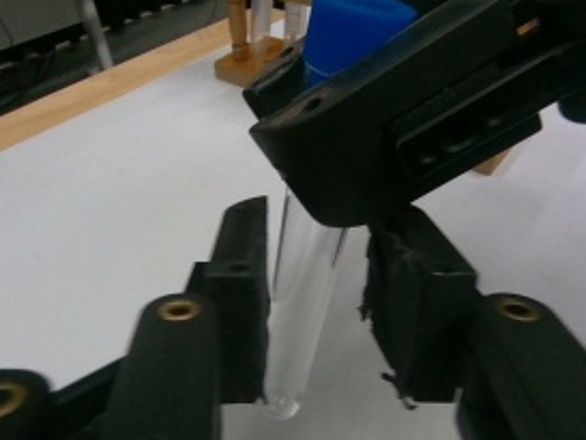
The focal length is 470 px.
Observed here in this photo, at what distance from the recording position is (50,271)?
0.243m

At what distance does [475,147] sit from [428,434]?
141 mm

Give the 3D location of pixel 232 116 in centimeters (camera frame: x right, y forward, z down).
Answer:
(-4.6, 35.2, -7.8)

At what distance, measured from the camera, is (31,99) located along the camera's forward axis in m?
1.696

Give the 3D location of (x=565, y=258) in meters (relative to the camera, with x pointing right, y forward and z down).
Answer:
(0.139, 0.241, 0.020)

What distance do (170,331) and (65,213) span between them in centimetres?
24.4

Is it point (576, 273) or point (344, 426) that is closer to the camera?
point (344, 426)

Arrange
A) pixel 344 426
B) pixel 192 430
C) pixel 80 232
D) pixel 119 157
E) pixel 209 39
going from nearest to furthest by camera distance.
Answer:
pixel 192 430 < pixel 344 426 < pixel 80 232 < pixel 119 157 < pixel 209 39

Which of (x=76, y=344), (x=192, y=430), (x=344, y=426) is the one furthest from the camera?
(x=76, y=344)

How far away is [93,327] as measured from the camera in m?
0.217

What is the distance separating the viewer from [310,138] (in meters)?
0.072

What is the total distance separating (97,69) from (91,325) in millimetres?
1883

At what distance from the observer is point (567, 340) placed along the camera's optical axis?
6.5 cm

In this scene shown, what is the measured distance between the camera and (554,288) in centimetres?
22.7

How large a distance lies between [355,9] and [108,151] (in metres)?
0.288

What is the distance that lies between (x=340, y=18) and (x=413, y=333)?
5.3cm

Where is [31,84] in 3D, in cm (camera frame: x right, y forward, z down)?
(-103.0, 178.2, -53.2)

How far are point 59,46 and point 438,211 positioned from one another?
7.108 ft

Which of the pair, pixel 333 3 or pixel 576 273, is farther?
pixel 576 273

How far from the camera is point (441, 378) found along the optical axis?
0.080 metres

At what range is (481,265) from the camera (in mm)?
239

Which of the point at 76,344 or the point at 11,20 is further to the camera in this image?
the point at 11,20

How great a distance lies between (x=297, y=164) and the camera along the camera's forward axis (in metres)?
0.075
